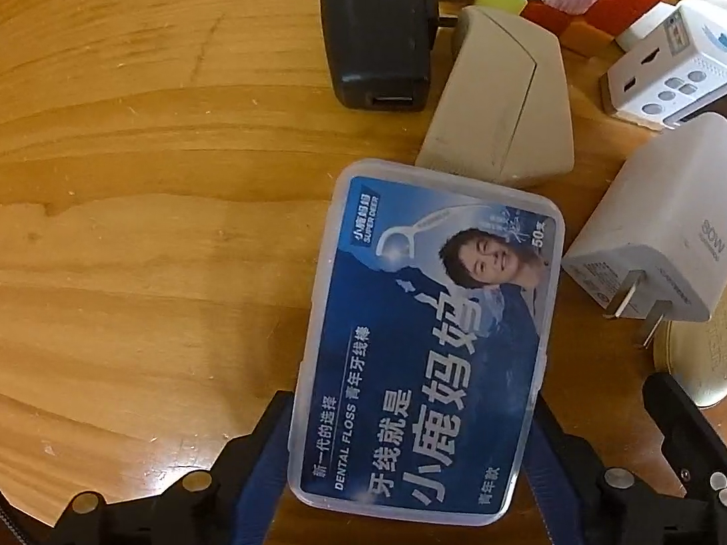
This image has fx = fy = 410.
Q1. Need the closer of the wooden tabletop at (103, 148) and the dental floss box to the camera.
[A] the dental floss box [B] the wooden tabletop
A1. A

Q2. Give me the depth of the white charger at (670, 228).
[A] 81 mm [B] 26 mm [C] 46 mm [D] 142 mm
A2. A

Q3. Report the point-to-point distance between the beige case at (500, 105) and the dental floss box at (427, 341).
[A] 40 mm [B] 69 mm
A3. B

Q4. open gripper how much for the dental floss box?
[A] 58 mm [B] 94 mm [C] 151 mm [D] 36 mm
A4. A

